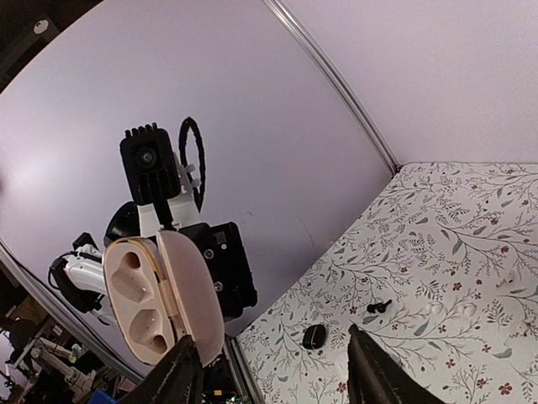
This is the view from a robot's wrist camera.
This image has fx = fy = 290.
How far in front of the tool tip does the charging case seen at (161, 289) sit along the gripper's pointing direction, ignoring sideways offset?
(a) 0.9 cm
(b) 1.9 cm
=> a
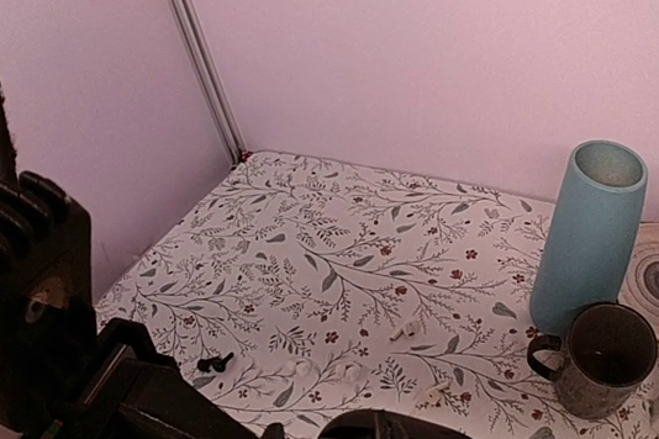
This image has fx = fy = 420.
How far in front of the tool tip does the blue cup sit along the gripper's pointing direction, ignoring sideways offset?
(a) 29.0 cm
(b) 19.9 cm
=> b
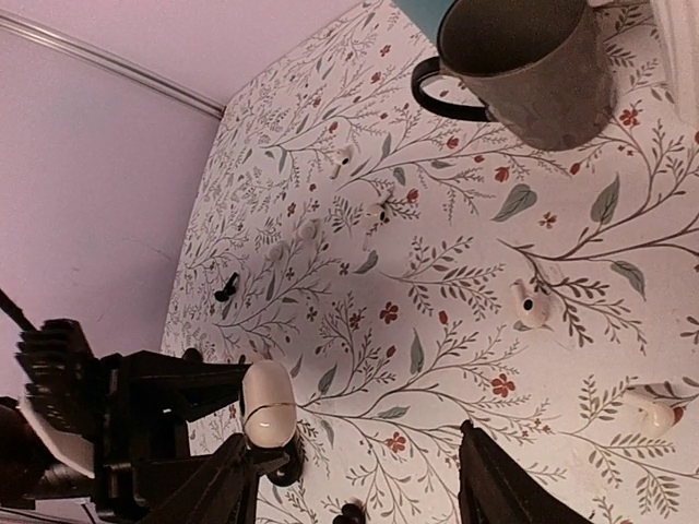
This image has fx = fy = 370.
How far in front of the tool tip does the white earbud seen at (532, 306) sit along the gripper's pointing direction, ignoring sideways offset?
(a) 9.5 cm
(b) 15.0 cm
=> a
